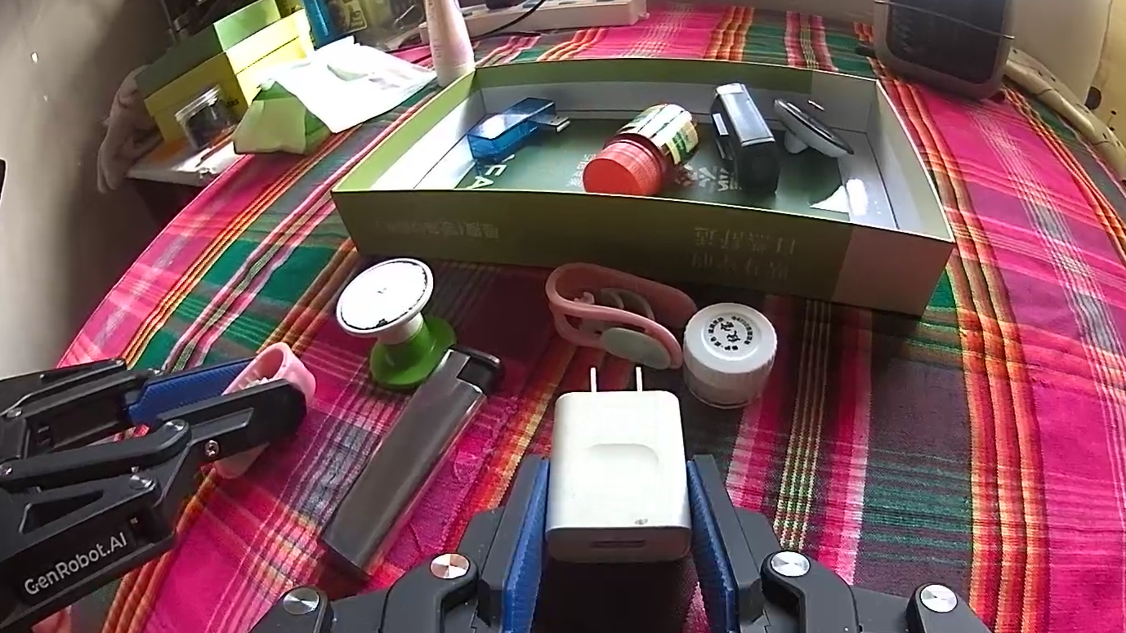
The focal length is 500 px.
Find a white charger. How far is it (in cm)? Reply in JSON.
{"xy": [618, 477], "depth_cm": 11.1}
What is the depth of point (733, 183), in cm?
21.7
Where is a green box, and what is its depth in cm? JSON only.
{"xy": [600, 240], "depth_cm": 17.2}
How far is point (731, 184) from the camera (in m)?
0.22
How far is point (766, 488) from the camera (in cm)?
12.8
